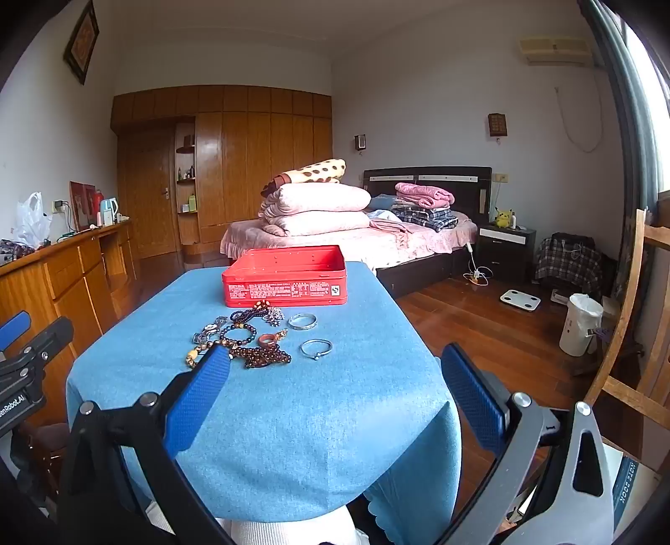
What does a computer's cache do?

It keeps frequently used data close at hand so it can be fetched faster.

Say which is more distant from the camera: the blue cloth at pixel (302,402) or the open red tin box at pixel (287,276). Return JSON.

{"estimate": "open red tin box"}

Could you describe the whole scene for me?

A two-jawed gripper setup faces a table draped in a blue cloth, with an open red container and a pile of beads and bracelets on it. Behind it is a bedroom with a bed stacked with folded bedding, wooden wardrobes and a dark wood floor. A long wooden cabinet runs along the left side, and a wooden chair stands on the right.

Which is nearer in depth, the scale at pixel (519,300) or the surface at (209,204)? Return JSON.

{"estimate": "scale at pixel (519,300)"}

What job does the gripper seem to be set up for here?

Sorting or putting away jewelry

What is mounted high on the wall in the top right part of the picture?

An air conditioner

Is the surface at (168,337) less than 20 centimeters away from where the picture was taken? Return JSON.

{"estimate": false}

